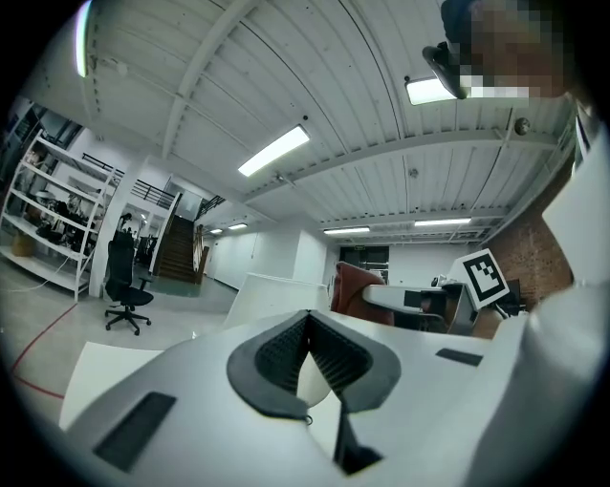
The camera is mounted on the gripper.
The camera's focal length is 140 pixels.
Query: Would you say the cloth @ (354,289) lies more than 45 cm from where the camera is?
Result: nope
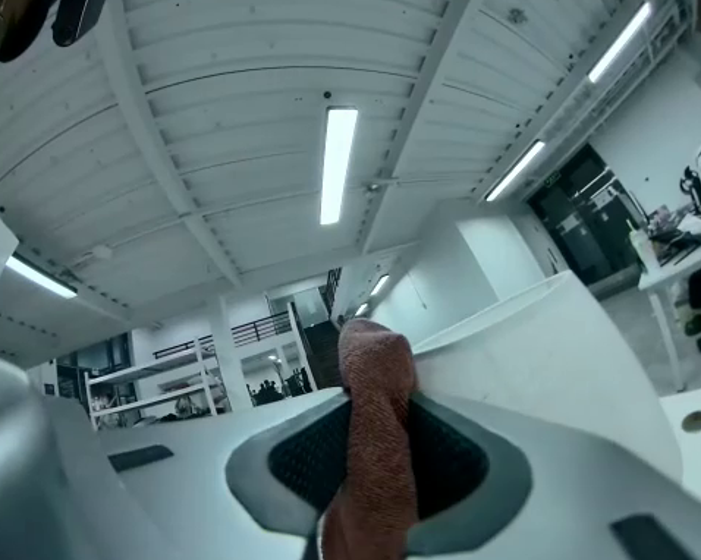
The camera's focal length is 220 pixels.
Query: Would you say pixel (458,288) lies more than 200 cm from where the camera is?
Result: yep
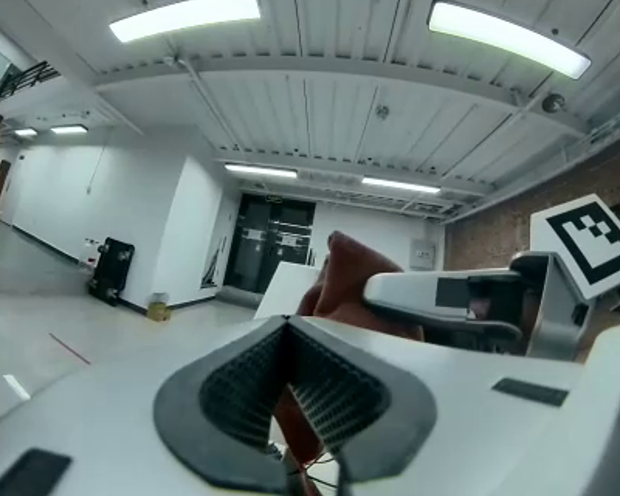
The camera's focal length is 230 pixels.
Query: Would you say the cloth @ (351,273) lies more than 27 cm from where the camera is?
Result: nope
